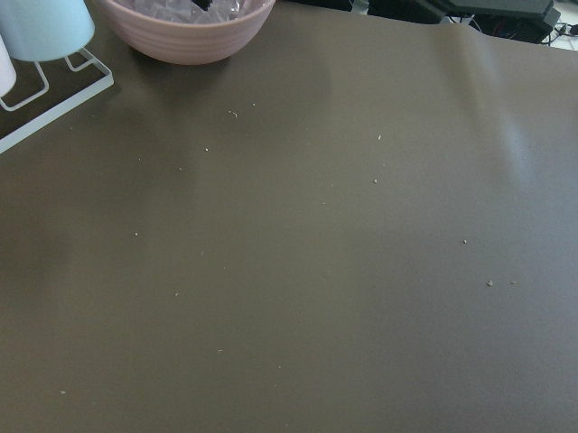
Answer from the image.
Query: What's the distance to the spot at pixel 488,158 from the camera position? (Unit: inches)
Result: About 20 inches.
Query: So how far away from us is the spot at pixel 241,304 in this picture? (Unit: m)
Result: About 0.36 metres.
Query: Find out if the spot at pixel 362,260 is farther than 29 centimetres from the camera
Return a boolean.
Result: True
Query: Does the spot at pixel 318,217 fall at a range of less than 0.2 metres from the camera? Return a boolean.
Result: False
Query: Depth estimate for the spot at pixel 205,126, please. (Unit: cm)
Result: About 43 centimetres.
